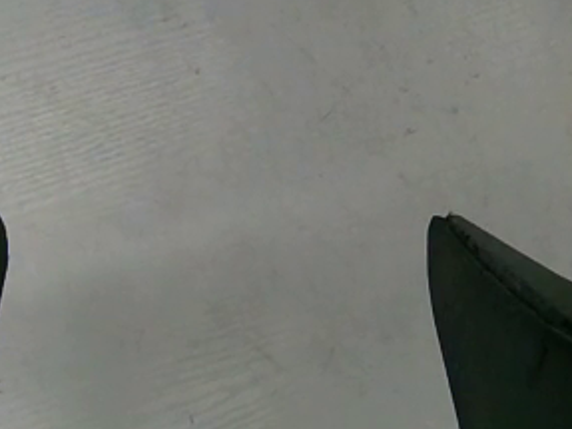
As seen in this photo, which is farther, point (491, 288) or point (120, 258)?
point (120, 258)

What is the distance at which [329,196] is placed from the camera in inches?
13.79

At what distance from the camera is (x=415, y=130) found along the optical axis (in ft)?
1.17

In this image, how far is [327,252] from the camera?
35.1 centimetres

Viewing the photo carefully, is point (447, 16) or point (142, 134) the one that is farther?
point (447, 16)

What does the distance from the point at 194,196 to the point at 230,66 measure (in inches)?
2.32

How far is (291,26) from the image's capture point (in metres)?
0.35

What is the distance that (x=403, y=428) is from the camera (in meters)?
0.36

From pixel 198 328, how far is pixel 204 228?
0.04 meters

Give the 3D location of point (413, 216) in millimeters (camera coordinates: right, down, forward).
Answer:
(57, 0, 358)

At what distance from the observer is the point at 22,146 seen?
323mm

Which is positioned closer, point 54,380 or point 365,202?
point 54,380

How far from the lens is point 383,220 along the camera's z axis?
355mm

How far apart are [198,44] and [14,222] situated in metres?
0.11

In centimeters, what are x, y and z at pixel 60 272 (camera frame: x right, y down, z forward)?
(-9.4, 2.4, 32.8)

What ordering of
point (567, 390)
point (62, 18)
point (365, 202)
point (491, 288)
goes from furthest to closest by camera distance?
1. point (365, 202)
2. point (62, 18)
3. point (491, 288)
4. point (567, 390)

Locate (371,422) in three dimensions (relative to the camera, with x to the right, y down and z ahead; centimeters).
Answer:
(3.7, 9.0, 35.6)

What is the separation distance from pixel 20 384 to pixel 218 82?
151mm

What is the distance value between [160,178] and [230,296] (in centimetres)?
5.9

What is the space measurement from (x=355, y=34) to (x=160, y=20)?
0.09m

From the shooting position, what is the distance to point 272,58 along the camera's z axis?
13.54 inches

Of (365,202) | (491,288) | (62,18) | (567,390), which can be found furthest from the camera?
(365,202)

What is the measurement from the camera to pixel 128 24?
33.1 centimetres
